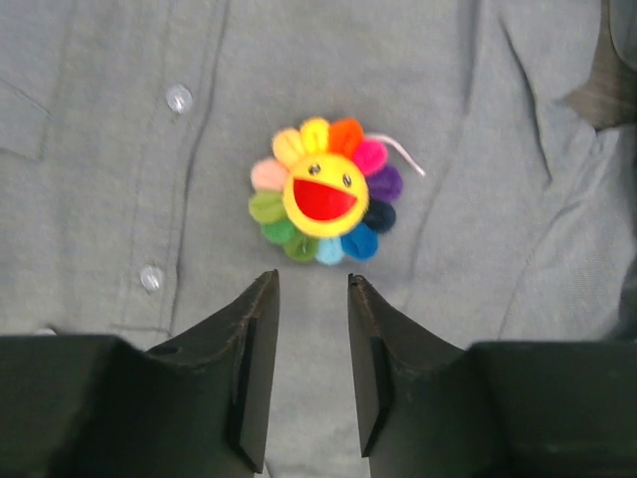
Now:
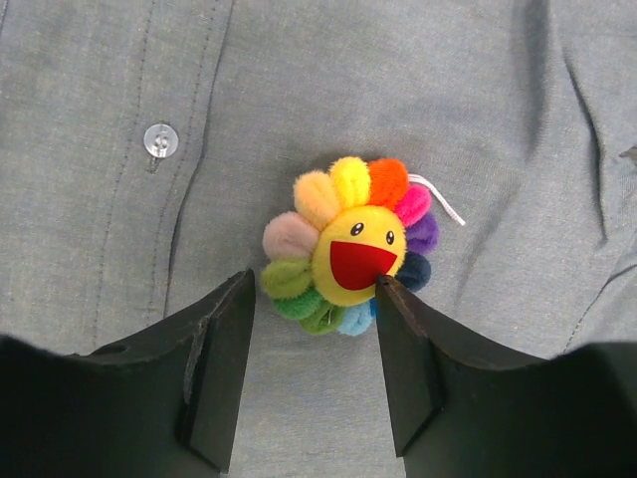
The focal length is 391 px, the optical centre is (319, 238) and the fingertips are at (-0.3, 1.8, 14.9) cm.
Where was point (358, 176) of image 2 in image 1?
[319, 132]
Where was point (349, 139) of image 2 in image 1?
[322, 100]
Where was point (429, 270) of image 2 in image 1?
[394, 213]
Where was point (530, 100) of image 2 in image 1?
[470, 58]
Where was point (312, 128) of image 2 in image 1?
[293, 90]
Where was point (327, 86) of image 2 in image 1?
[305, 55]
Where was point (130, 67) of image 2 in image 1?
[157, 45]
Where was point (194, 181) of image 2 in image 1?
[204, 130]
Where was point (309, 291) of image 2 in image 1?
[283, 218]
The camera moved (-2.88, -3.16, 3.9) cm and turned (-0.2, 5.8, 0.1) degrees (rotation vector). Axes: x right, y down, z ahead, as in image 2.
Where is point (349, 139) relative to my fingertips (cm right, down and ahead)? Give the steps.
In image 1: (322, 100)
Lens distortion: small
Corrected for the turn = (322, 100) rotated by (0.2, -5.8, -0.1) degrees = (282, 98)
Disparity in x = 282 − 349 = -67 px
Pixels from centre = 282 − 319 = -37 px
Depth = (focal length × move right − pixels from centre × move ahead) ÷ disparity = (391 × (-2.88) − (-37) × 3.9) ÷ (-67) = (-1126.08 − (-144.3)) ÷ (-67) = -981.78 ÷ (-67) = 14.7 cm
Right of the camera = (x − centre x) × depth ÷ focal length = (349 − 319) × 14.7 ÷ 391 = 1.1 cm
Down from the camera = (y − centre y) × depth ÷ focal length = (139 − 238) × 14.7 ÷ 391 = -3.7 cm
From the fingertips = (right, down, depth) − fingertips = (1.1, -3.7, 14.7) − (-0.3, 1.8, 14.9) = (1.4, -5.5, -0.2) cm
Between the fingers? no
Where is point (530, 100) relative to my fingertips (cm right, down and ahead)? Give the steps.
In image 1: (470, 58)
Lens distortion: small
Corrected for the turn = (470, 58) rotated by (0.2, -5.8, -0.1) degrees = (426, 62)
Disparity in x = 426 − 530 = -104 px
Pixels from centre = 426 − 319 = 107 px
Depth = (focal length × move right − pixels from centre × move ahead) ÷ disparity = (391 × (-2.88) − 107 × 3.9) ÷ (-104) = (-1126.08 − 417.3) ÷ (-104) = -1543.38 ÷ (-104) = 14.8 cm
Right of the camera = (x − centre x) × depth ÷ focal length = (530 − 319) × 14.8 ÷ 391 = 8.0 cm
Down from the camera = (y − centre y) × depth ÷ focal length = (100 − 238) × 14.8 ÷ 391 = -5.2 cm
From the fingertips = (right, down, depth) − fingertips = (8.0, -5.2, 14.8) − (-0.3, 1.8, 14.9) = (8.3, -7.0, -0.1) cm
Between the fingers? no
